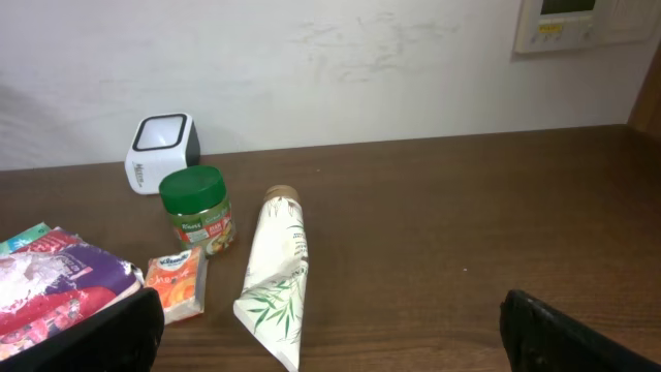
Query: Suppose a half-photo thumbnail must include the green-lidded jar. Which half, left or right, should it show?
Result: left
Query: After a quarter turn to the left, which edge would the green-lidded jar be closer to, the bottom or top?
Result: bottom
